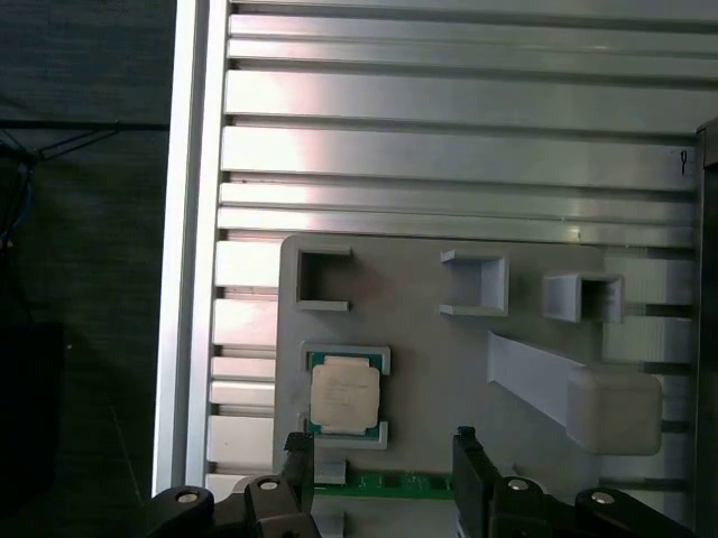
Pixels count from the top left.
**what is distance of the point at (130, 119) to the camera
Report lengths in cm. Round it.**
approximately 118 centimeters

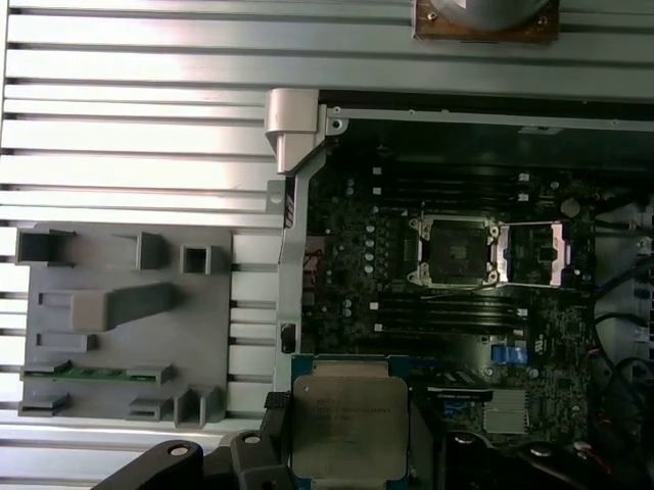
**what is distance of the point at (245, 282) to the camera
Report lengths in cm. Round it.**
approximately 44 centimeters

